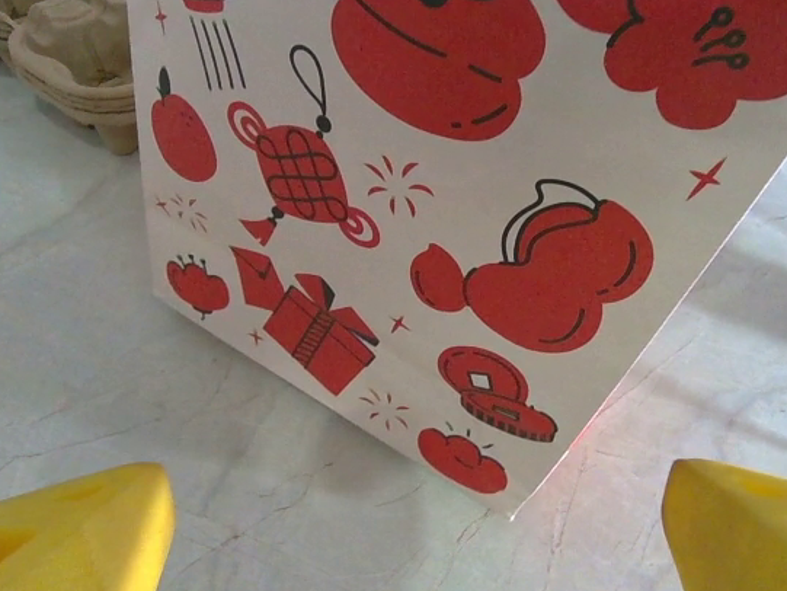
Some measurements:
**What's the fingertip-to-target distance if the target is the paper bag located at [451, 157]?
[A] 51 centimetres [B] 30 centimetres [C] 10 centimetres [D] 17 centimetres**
C

